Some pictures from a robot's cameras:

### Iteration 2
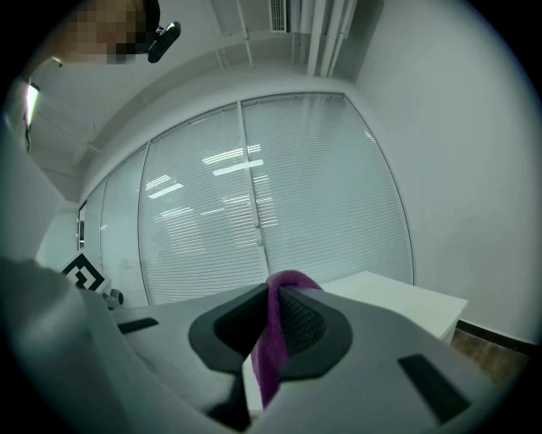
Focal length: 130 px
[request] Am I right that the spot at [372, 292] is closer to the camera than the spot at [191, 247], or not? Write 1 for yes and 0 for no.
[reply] 1
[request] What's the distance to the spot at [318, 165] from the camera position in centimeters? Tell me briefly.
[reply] Maybe 79.8 cm.

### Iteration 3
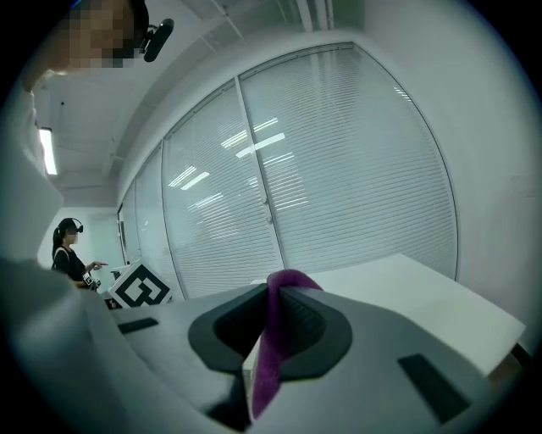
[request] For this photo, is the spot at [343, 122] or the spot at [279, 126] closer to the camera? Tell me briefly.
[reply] Closer: the spot at [343, 122]
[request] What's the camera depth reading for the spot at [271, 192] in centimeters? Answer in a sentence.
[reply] The camera is 69.6 cm from the spot at [271, 192].
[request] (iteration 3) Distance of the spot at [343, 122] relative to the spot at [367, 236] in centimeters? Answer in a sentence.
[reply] It comes to 60.7 cm.
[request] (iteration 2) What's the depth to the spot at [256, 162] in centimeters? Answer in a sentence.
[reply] That's 83.5 cm.
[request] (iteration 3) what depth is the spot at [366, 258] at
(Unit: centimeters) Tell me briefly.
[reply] 54.2 cm.
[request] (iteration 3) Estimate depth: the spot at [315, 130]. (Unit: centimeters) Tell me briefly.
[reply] Approximately 58.8 cm.
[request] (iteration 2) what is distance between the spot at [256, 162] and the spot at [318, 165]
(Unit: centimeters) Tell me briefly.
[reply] About 42.2 cm, straight-line.
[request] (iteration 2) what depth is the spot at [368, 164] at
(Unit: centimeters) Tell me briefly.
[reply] Approximately 76.9 cm.
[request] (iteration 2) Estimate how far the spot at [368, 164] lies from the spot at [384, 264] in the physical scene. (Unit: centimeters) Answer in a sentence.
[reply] It's about 72.8 cm.
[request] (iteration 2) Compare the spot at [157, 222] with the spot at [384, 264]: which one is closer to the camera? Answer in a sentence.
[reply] That's the spot at [384, 264].
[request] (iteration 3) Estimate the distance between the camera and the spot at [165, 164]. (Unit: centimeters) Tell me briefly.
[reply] 105.7 cm from the camera.
